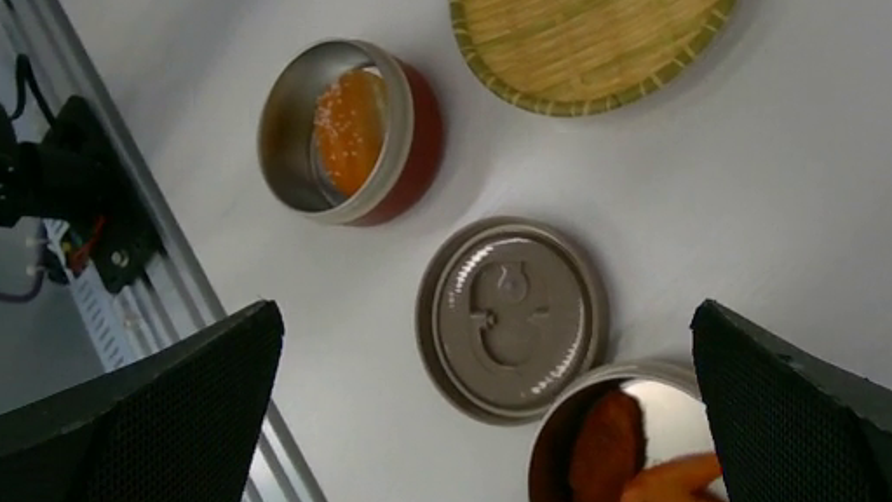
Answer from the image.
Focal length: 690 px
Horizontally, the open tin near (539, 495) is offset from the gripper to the right.
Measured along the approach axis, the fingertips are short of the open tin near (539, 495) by 2.9 cm.
